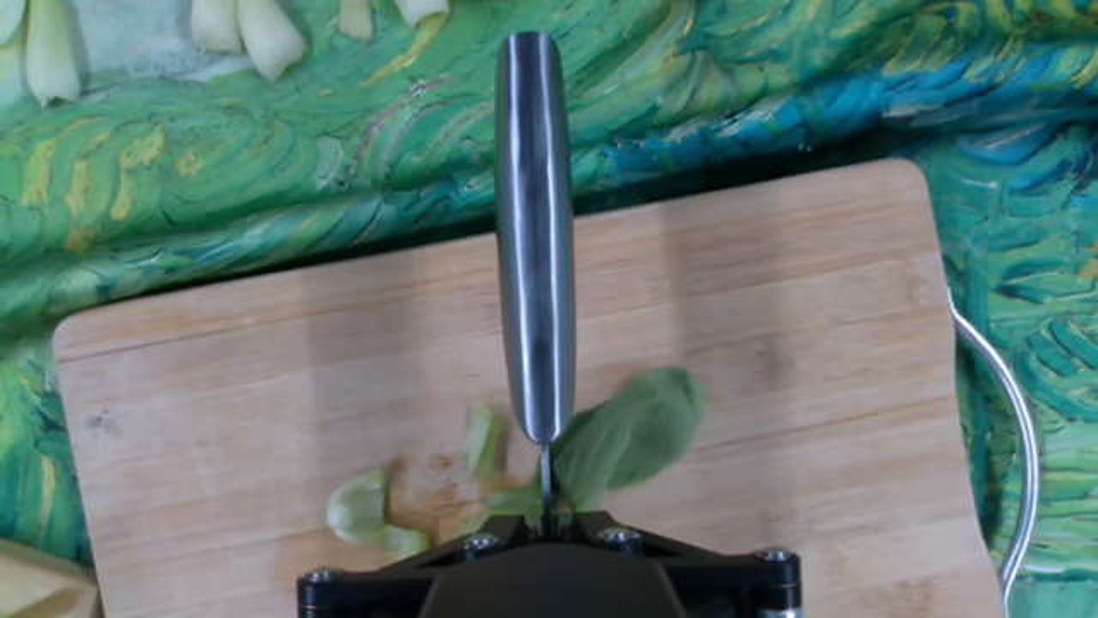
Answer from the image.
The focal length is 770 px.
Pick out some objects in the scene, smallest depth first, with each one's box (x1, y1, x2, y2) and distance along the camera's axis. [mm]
1. green vegetable piece: [384, 525, 431, 560], 288 mm
2. pale green vegetable stalk: [343, 524, 431, 560], 288 mm
3. green vegetable piece: [328, 470, 386, 548], 289 mm
4. green vegetable piece: [552, 367, 705, 512], 290 mm
5. green vegetable piece: [465, 407, 501, 481], 292 mm
6. wooden cutting board: [55, 161, 1002, 618], 292 mm
7. green vegetable piece: [486, 484, 542, 517], 292 mm
8. pale green vegetable stalk: [0, 27, 26, 106], 307 mm
9. pale green vegetable stalk: [26, 0, 81, 106], 307 mm

